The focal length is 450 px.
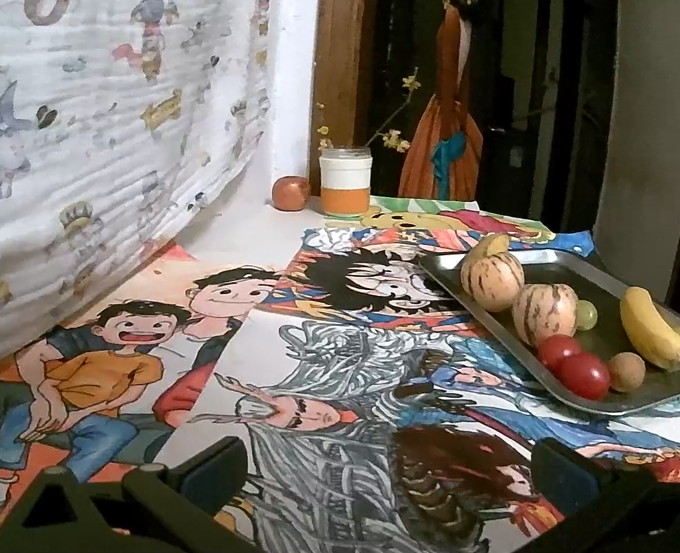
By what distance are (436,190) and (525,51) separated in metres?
1.69

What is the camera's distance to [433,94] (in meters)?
1.13

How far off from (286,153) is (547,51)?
2.25m

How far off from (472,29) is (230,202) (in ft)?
3.60

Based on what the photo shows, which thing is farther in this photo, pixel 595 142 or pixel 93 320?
pixel 595 142

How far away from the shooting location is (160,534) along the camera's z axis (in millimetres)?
67

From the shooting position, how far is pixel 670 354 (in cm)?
24.8

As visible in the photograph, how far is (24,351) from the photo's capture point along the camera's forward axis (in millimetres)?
248

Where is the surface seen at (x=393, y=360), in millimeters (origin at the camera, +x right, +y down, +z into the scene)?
(34, 54, 280)

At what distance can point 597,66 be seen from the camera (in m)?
1.94

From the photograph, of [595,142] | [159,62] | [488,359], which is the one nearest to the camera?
[488,359]

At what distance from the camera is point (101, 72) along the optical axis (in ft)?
0.86

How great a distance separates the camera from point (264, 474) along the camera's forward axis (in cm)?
17.3

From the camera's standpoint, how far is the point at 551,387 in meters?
0.23

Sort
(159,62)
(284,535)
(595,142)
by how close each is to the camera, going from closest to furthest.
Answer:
1. (284,535)
2. (159,62)
3. (595,142)

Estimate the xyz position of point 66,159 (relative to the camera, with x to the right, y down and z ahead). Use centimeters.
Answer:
(-18.3, -8.3, 24.8)

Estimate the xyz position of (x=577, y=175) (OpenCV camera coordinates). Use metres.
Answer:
(1.346, -0.626, 2.268)

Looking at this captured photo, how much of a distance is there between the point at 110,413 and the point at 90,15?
25.7 cm

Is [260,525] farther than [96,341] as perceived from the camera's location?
No

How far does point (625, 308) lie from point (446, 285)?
0.531 ft

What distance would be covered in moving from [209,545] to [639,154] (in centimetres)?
171.7

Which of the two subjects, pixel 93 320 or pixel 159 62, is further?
pixel 159 62

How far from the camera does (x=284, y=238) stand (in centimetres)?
57.4
